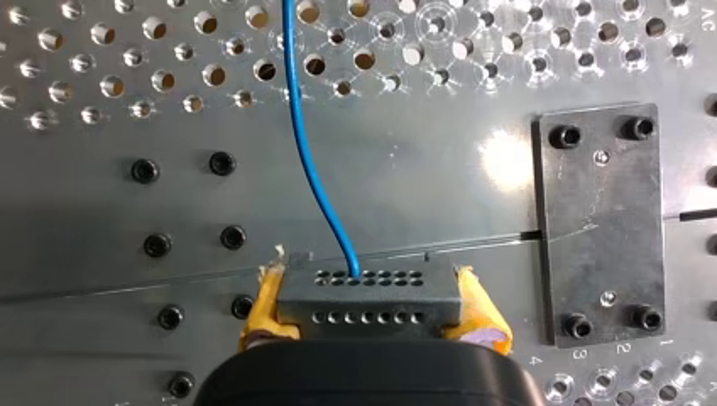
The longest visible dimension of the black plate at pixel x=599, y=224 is 3.9 inches.
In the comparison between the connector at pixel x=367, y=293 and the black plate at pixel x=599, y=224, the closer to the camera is the connector.
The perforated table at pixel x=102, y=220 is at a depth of 8.2 inches.
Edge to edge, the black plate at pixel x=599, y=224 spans 2.0 inches.
